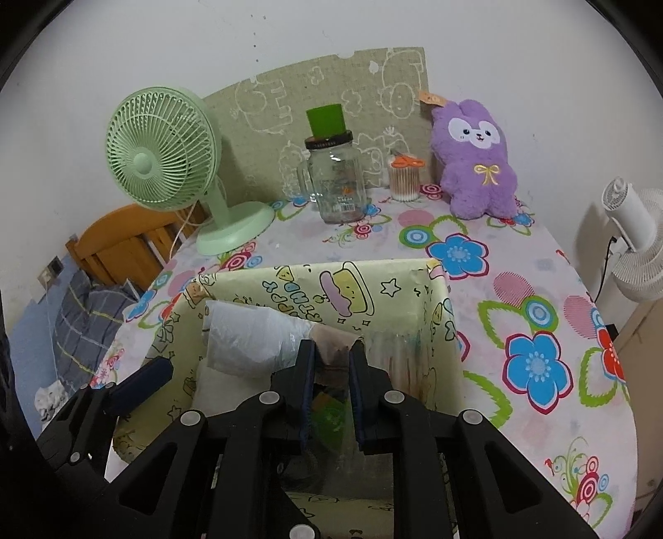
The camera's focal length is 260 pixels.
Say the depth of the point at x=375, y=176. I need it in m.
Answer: 0.48 meters
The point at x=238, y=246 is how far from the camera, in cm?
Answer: 43 centimeters
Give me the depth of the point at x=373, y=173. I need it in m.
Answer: 0.47 meters
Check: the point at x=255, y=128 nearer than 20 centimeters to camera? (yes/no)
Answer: no
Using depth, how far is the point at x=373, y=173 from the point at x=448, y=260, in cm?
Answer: 27 centimeters
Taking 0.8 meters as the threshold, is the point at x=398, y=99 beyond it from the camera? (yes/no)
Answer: no
